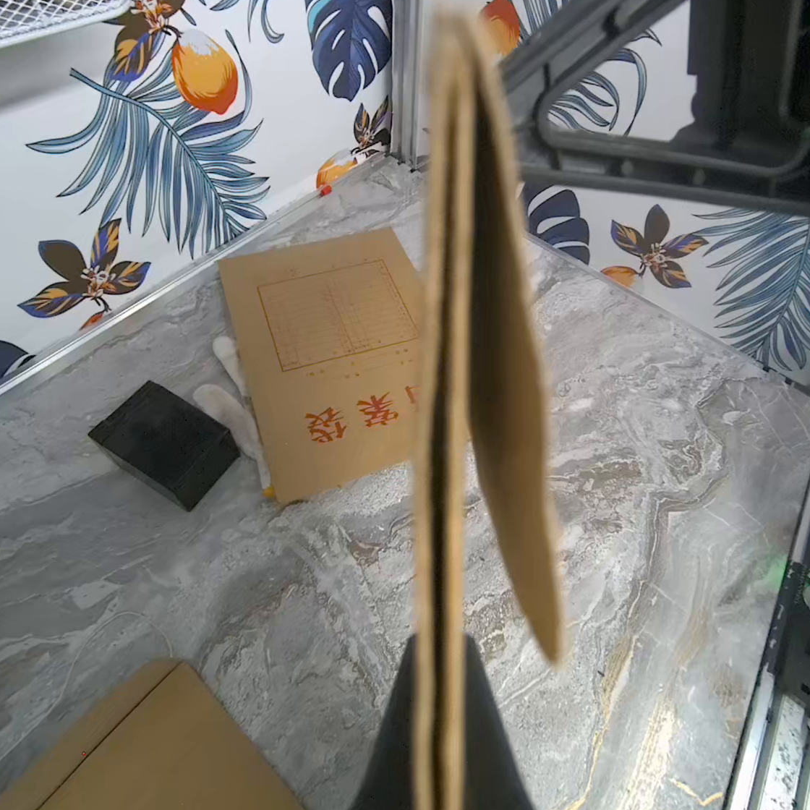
Along whichever side is longest, how long is the small black box @ (164, 444)? A rough figure will do. Reply in plain English. Answer: It's 0.11 metres long.
